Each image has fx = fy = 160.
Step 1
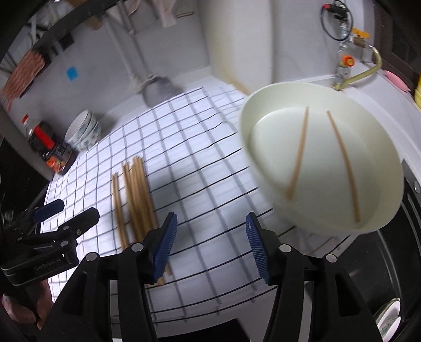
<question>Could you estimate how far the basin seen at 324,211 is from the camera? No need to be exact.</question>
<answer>17cm.</answer>
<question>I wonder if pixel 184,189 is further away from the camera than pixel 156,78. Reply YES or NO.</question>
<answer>NO.</answer>
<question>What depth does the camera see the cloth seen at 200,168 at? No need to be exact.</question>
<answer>28cm.</answer>
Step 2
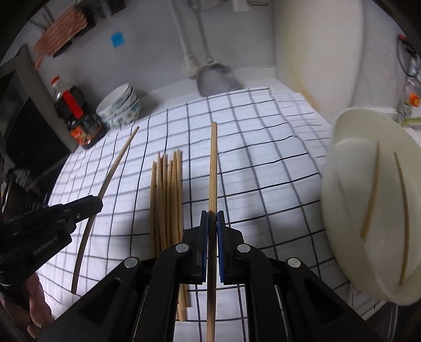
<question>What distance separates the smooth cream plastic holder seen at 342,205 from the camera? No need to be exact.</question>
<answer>10cm.</answer>
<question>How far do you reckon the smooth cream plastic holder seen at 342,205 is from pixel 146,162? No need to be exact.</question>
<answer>30cm.</answer>
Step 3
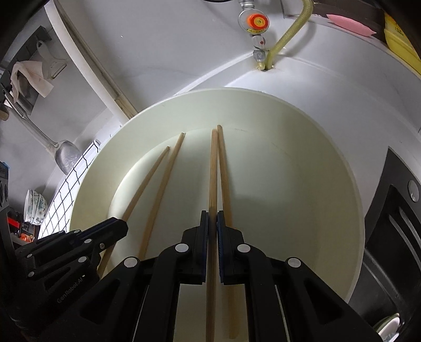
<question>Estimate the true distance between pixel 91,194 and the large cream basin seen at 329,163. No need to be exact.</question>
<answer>27cm.</answer>
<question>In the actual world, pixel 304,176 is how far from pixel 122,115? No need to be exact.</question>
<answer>25cm.</answer>
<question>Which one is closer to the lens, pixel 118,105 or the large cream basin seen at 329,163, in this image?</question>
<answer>The large cream basin seen at 329,163.</answer>
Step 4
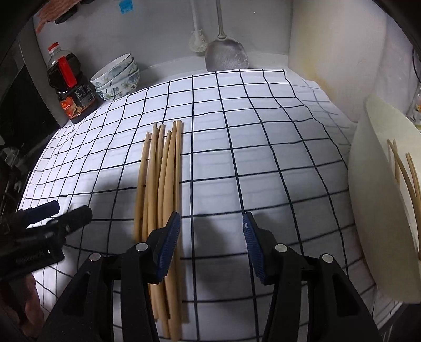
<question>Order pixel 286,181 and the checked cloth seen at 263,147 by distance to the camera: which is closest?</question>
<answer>Pixel 286,181.</answer>
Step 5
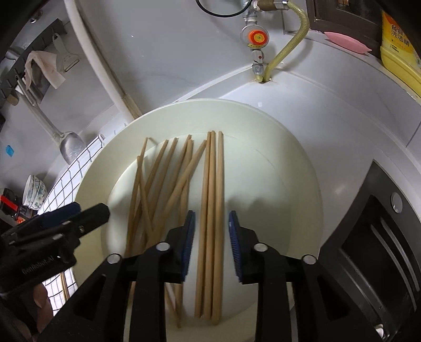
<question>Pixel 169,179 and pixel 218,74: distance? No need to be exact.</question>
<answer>25cm.</answer>
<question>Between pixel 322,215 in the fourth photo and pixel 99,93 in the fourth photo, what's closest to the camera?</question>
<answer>Pixel 322,215 in the fourth photo.</answer>
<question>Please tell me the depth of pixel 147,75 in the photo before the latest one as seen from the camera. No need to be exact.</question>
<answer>34cm.</answer>
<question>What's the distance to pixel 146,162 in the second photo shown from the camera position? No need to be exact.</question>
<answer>28cm.</answer>
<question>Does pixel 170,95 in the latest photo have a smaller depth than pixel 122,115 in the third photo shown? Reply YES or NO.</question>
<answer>NO.</answer>
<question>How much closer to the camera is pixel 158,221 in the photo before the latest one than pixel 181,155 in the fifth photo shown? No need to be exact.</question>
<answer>8cm.</answer>
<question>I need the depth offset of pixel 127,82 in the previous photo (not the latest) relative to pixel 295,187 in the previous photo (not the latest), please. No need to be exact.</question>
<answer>13cm.</answer>
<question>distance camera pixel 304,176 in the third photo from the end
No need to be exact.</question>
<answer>14cm.</answer>
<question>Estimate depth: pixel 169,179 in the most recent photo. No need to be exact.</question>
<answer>21cm.</answer>
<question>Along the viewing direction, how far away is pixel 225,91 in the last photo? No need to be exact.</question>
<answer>33cm.</answer>
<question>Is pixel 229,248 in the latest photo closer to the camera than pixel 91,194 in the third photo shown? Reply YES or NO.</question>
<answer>YES.</answer>
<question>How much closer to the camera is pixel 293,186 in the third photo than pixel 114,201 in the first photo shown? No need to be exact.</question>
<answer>13cm.</answer>
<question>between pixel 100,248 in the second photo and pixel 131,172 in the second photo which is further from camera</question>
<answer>Pixel 131,172 in the second photo.</answer>
